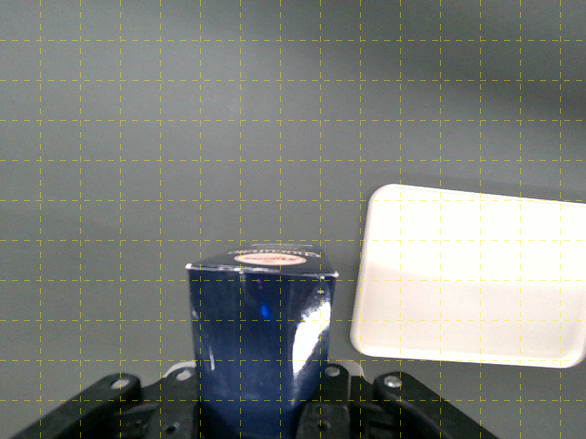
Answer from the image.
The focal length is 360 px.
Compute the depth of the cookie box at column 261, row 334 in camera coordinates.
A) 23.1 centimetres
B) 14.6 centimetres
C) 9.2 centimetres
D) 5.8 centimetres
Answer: C) 9.2 centimetres
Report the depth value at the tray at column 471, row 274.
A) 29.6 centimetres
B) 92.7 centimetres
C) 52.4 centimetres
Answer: C) 52.4 centimetres
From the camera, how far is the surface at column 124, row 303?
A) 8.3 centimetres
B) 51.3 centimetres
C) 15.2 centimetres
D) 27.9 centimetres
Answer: B) 51.3 centimetres
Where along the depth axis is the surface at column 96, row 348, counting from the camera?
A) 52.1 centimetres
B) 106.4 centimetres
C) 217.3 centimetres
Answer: A) 52.1 centimetres
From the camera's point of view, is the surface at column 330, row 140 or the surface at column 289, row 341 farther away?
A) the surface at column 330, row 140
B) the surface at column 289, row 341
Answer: A) the surface at column 330, row 140
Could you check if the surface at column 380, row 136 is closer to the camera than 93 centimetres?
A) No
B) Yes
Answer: B) Yes
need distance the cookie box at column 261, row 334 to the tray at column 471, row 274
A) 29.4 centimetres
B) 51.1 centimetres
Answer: B) 51.1 centimetres
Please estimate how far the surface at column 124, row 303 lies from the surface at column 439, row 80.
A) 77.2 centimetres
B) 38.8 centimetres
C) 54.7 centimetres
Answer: C) 54.7 centimetres
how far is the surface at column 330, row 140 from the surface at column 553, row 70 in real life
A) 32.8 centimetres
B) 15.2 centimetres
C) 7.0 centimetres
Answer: A) 32.8 centimetres
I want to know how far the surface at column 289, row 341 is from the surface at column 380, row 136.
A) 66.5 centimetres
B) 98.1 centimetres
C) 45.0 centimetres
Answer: C) 45.0 centimetres
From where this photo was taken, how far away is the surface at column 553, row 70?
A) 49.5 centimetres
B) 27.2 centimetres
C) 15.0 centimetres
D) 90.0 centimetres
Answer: A) 49.5 centimetres
